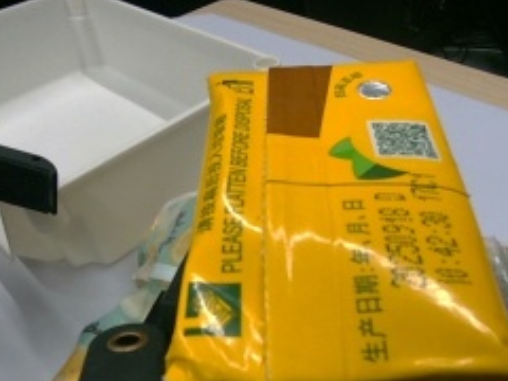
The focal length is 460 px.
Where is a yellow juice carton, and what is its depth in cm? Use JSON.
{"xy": [352, 369], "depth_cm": 6.1}
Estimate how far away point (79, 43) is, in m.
0.485
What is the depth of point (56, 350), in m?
0.267
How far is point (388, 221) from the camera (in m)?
0.076
